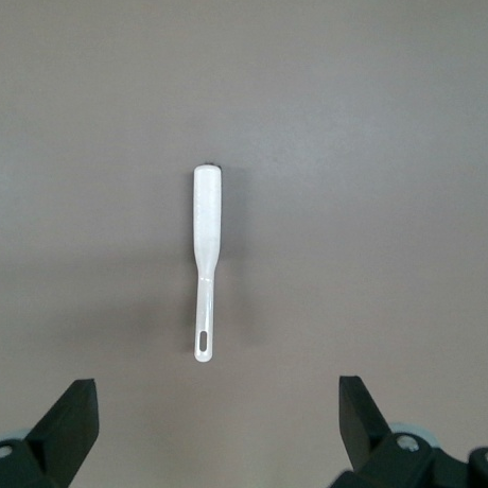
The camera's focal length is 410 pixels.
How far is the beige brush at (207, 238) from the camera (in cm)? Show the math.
Physical span ~ 27.8 cm
Opposite edges: (207, 164), (207, 361)
Apparent span = 361 - 164 = 197 px
Distance = focal length * physical span / apparent span = 410 * 27.8 / 197 = 57.9 cm
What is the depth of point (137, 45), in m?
0.599
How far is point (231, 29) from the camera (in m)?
0.598
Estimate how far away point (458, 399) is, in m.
0.669
